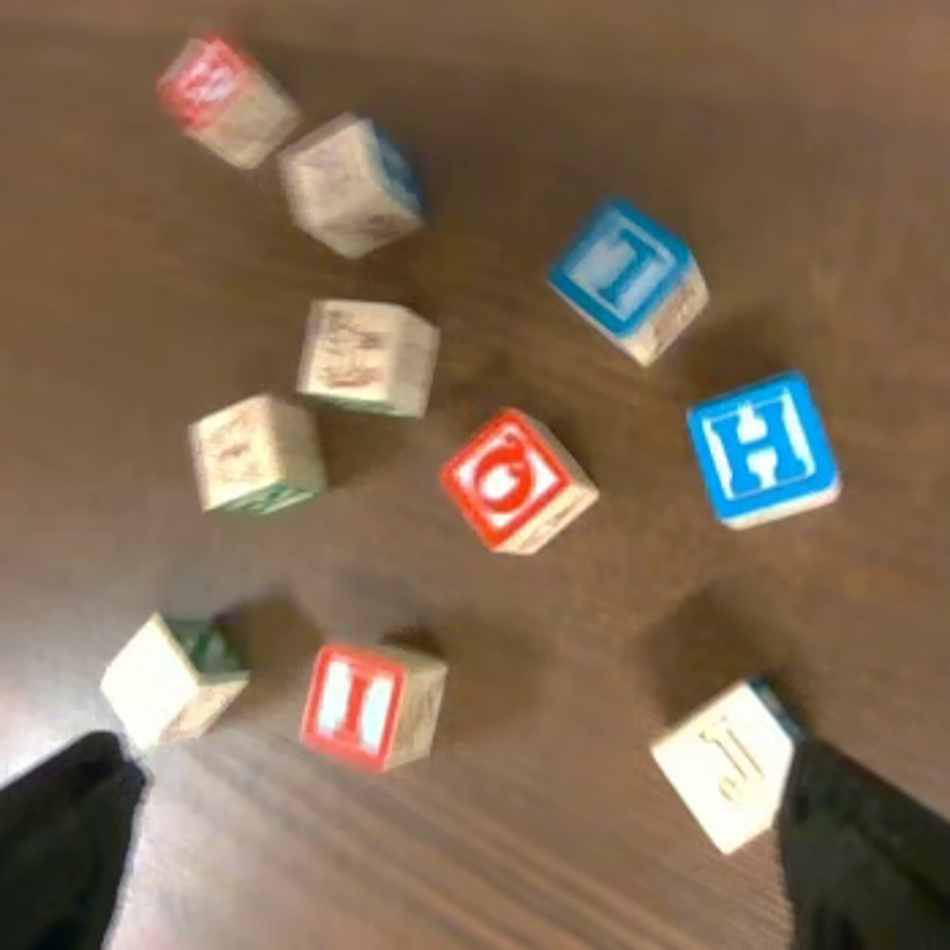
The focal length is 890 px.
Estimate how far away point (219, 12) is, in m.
0.358
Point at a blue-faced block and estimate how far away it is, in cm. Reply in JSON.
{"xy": [766, 455], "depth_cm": 21.5}
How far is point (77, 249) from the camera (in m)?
0.374
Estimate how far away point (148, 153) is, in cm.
36.3
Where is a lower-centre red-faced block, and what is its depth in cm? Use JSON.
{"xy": [371, 709], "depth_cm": 25.2}
